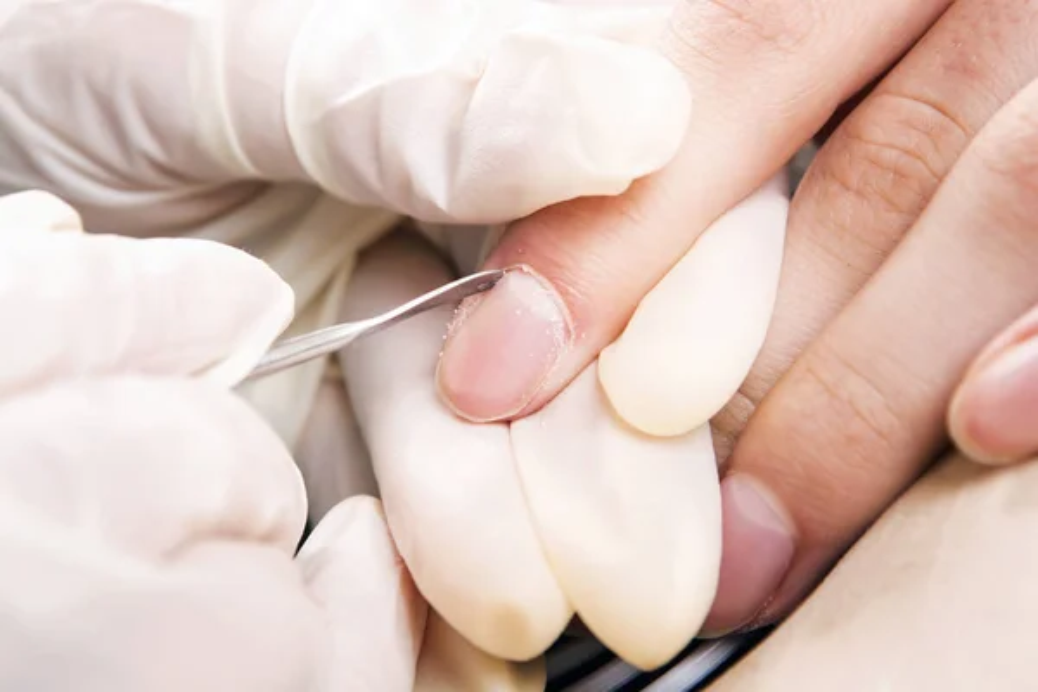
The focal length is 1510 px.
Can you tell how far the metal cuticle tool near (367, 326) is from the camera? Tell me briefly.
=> In this image, the depth of the metal cuticle tool near (367, 326) is roughly 13.1 centimeters.
